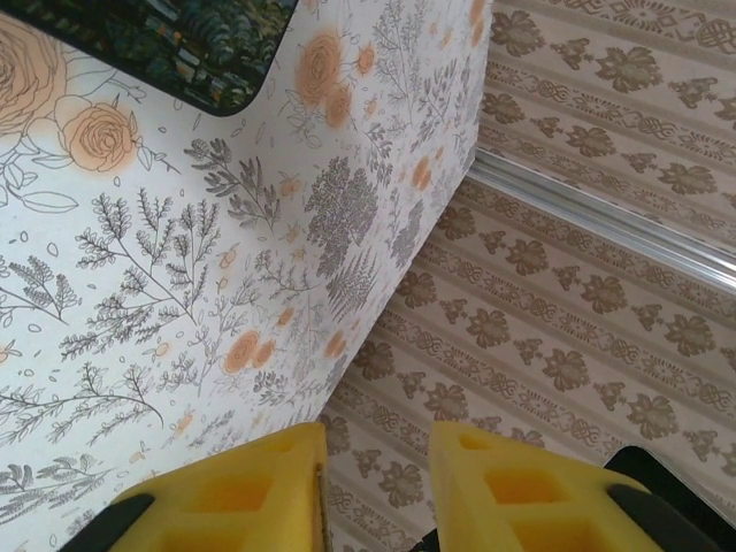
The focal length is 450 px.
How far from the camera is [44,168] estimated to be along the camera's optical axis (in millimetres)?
159

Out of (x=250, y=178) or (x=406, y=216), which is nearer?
(x=250, y=178)

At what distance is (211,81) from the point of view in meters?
0.111

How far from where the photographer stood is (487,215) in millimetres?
797

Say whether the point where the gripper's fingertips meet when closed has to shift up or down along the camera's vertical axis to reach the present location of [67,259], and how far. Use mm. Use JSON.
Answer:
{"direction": "up", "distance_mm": 42}

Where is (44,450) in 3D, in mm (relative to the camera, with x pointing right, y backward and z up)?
(-166, -224, -88)

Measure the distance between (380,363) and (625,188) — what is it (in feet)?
1.544

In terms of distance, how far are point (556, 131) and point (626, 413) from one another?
43.3 centimetres

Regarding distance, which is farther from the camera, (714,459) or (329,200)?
(714,459)

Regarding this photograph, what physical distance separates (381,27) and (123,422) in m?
0.308

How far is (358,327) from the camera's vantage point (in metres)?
0.631

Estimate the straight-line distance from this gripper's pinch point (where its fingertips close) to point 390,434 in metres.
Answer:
0.651

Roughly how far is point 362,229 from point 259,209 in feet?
0.620

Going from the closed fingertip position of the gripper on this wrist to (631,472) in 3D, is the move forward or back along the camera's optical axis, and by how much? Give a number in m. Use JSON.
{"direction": "forward", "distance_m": 0.048}

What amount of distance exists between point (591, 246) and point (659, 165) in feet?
0.599

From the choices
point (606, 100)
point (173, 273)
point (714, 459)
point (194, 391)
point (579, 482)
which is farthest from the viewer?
point (714, 459)

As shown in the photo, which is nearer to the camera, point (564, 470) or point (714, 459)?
point (564, 470)

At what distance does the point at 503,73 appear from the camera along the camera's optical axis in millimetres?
606

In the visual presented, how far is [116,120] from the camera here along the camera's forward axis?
174 millimetres

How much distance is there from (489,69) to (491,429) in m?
0.526

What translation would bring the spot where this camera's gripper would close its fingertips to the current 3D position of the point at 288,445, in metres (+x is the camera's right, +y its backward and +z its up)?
(-0.017, 0.014, 0.004)

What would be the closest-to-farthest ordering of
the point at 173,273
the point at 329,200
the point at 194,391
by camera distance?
the point at 173,273, the point at 194,391, the point at 329,200

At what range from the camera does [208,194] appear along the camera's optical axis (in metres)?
0.240

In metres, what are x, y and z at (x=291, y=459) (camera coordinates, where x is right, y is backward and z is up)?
(-0.013, -0.074, -0.030)

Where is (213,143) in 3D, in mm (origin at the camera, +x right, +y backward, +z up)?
(-80, -226, 68)

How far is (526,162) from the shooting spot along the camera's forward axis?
0.756 meters

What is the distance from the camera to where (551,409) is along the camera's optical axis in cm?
68.4
